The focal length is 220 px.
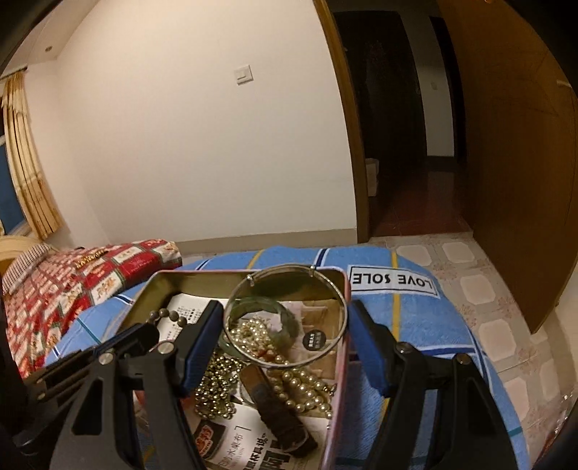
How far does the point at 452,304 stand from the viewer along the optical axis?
0.157m

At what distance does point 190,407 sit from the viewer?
0.130 m

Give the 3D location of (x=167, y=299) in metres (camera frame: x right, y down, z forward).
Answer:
(-0.131, 0.059, 0.223)

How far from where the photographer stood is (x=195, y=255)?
1.601 meters

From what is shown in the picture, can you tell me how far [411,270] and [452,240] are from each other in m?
1.255

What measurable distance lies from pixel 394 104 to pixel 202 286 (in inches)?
106.09

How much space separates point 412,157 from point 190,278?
2.803 meters

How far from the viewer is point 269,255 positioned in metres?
0.259

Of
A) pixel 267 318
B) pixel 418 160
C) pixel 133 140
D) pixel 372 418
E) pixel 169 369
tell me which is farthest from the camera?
pixel 418 160

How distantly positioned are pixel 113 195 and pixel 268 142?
1.426 metres

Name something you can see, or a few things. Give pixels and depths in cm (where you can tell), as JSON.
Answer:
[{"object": "thin silver bangle", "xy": [289, 269]}, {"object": "brown strap", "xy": [274, 408], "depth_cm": 11.0}, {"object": "green bangle", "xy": [285, 318]}]

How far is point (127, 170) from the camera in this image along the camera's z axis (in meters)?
1.273

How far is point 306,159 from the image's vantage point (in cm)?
105.1

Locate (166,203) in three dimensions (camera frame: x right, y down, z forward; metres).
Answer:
(-0.808, -0.309, 1.382)

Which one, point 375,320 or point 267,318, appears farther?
point 267,318

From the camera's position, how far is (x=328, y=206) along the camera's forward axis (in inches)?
46.63

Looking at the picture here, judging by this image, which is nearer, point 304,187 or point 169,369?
point 169,369

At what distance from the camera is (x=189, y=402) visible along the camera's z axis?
133 millimetres
